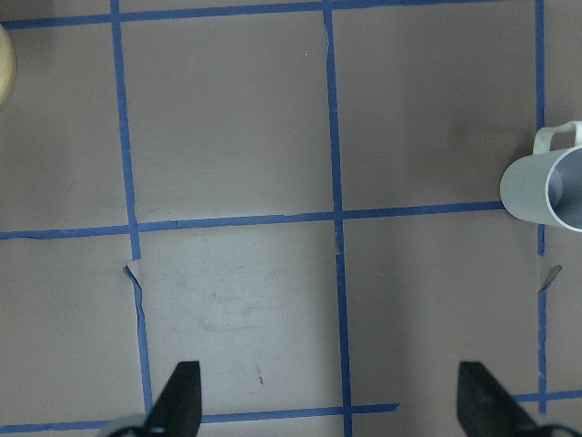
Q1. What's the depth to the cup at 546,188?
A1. 398 millimetres.

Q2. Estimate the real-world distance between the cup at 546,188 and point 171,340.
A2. 437 millimetres.

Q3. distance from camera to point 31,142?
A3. 484 millimetres.

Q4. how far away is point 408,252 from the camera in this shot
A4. 499 millimetres.

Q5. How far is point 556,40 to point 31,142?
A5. 615 millimetres.

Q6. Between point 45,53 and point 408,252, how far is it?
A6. 477 millimetres.

